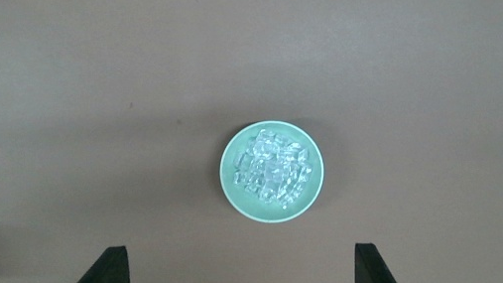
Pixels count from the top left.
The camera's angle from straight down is 10°.
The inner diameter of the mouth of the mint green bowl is 12.6 cm.
